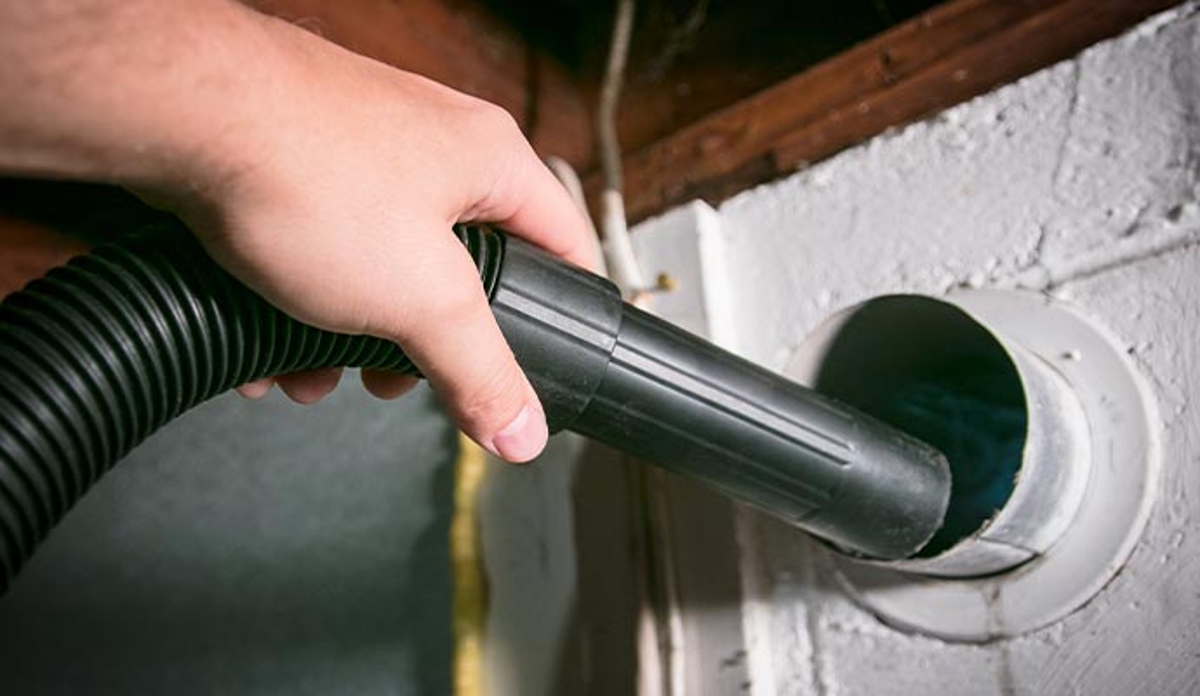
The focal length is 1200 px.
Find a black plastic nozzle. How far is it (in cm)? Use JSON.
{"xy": [715, 411], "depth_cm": 37.9}
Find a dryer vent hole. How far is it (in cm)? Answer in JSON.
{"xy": [936, 397], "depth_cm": 50.9}
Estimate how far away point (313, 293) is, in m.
0.32
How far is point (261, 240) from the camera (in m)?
0.31
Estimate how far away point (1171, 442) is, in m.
0.41
